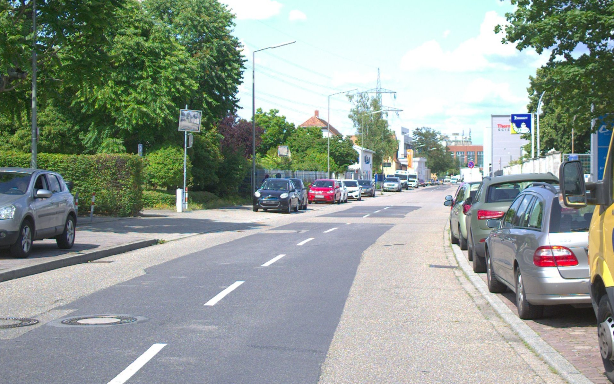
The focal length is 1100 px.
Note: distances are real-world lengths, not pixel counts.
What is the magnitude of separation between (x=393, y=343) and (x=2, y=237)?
10.1m

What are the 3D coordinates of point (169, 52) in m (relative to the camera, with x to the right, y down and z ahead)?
(-6.06, -6.08, 48.38)

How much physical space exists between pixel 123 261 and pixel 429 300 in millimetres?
8346

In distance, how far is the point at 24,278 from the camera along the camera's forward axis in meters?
17.0

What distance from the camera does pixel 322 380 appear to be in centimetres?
860

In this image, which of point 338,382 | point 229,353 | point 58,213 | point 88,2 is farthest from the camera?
point 88,2

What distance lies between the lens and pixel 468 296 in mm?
15010

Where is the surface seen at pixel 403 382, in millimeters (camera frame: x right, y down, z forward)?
(748, 1464, 8509)

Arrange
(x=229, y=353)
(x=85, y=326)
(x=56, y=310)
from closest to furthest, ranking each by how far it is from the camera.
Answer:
(x=229, y=353) < (x=85, y=326) < (x=56, y=310)

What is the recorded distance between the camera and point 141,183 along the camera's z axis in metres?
38.9

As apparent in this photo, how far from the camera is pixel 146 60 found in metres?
48.2

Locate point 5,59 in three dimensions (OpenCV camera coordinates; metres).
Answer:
(-7.54, -3.28, 27.45)

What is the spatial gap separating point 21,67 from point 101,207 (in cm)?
816

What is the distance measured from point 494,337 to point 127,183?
29.2m

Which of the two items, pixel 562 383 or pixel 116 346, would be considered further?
pixel 116 346

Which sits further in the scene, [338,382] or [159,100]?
[159,100]

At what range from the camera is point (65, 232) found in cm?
2086

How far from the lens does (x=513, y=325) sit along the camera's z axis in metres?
12.3

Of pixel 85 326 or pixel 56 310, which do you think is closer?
pixel 85 326

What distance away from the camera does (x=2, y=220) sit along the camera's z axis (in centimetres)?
1871

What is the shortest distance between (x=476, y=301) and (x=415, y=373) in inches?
229

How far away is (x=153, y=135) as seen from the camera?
48.1 m

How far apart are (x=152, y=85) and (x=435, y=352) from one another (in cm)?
3876
